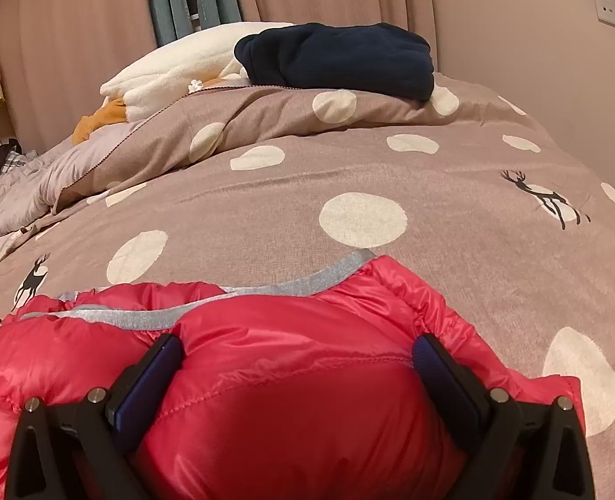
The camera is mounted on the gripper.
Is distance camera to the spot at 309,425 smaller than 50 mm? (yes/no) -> no
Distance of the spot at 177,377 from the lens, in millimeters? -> Around 93 mm.
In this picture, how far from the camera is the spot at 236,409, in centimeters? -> I'd say 7.8 cm.
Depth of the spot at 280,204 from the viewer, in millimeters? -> The depth is 242 mm.
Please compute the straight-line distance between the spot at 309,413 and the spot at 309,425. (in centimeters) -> Close to 0.5 cm.
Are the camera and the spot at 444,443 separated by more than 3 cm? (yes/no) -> yes
